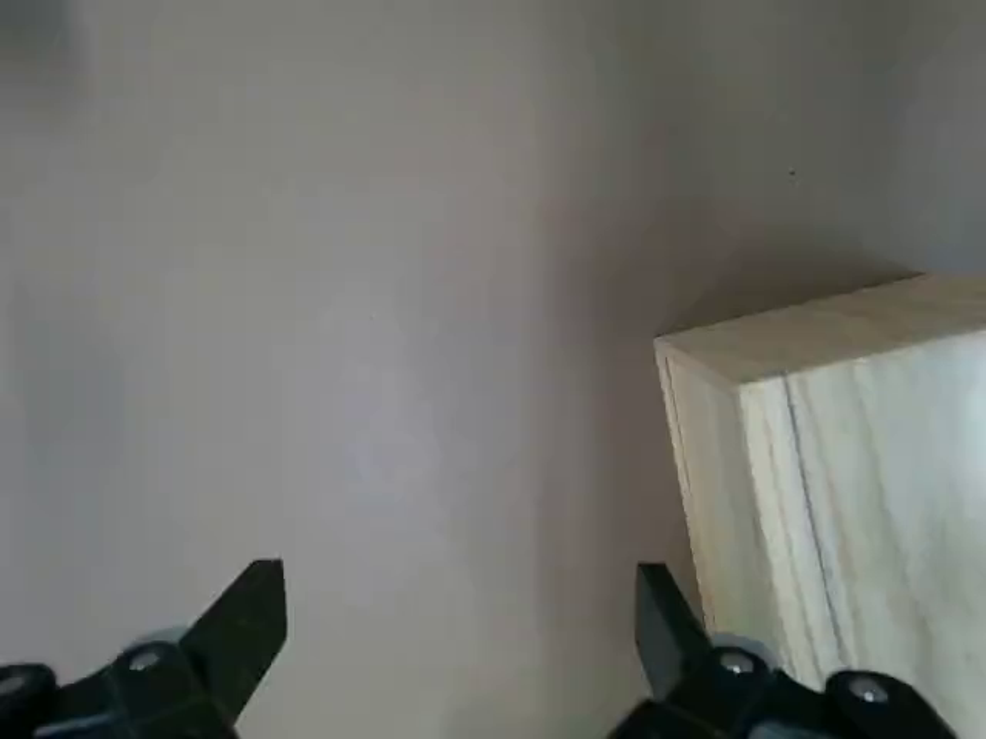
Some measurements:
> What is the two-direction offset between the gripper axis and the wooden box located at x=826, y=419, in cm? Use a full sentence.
The end effector points straight at the wooden box located at x=826, y=419 after shifting 20.0 centimeters to the right and 0.1 centimeters up.
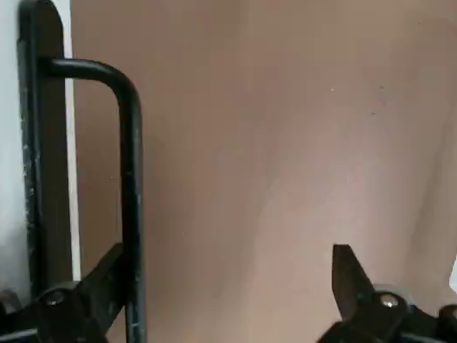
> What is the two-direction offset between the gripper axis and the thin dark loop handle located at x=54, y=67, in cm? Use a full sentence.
The end effector points straight at the thin dark loop handle located at x=54, y=67 after shifting 6.0 centimeters to the left and 8.0 centimeters up.
